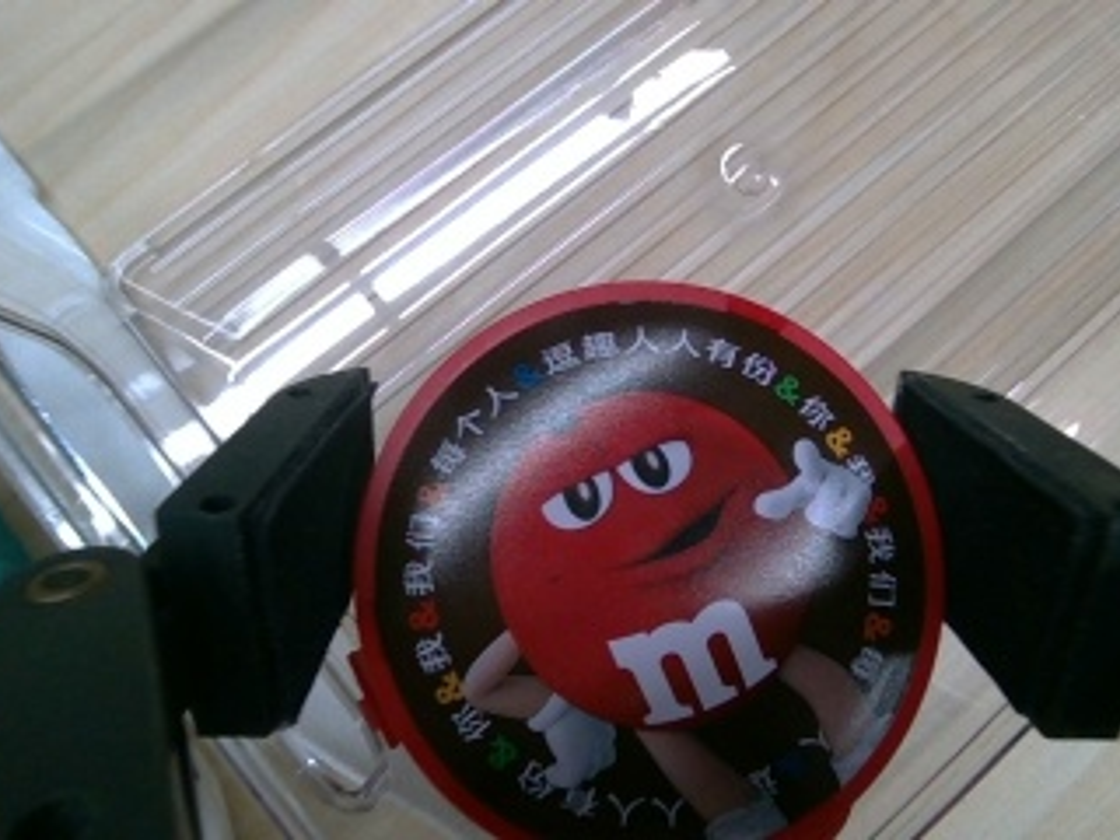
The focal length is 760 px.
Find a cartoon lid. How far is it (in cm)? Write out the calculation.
Location: (652, 589)
Endpoints: (358, 560), (936, 560)
Apparent size = 936 − 358 = 578 px
Real size ≈ 5.6 cm
Distance = focal length × real size / apparent size = 760 × 5.6 / 578 = 7.4 cm
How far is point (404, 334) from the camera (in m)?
0.167
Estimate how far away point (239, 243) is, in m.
0.169
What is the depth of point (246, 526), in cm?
6.6
